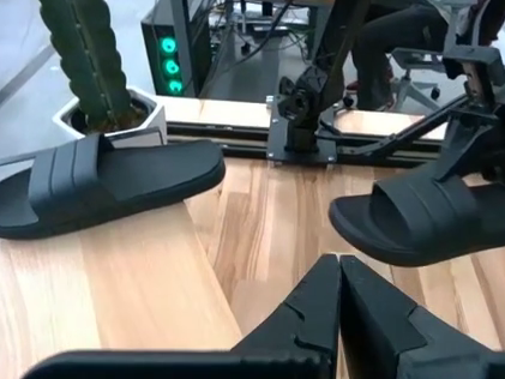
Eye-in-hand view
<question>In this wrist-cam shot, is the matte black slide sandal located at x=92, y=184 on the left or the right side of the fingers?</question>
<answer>Left</answer>
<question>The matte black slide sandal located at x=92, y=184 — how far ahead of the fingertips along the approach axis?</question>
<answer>0.243 meters</answer>
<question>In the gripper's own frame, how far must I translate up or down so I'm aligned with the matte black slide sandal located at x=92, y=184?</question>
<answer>0.045 meters down</answer>
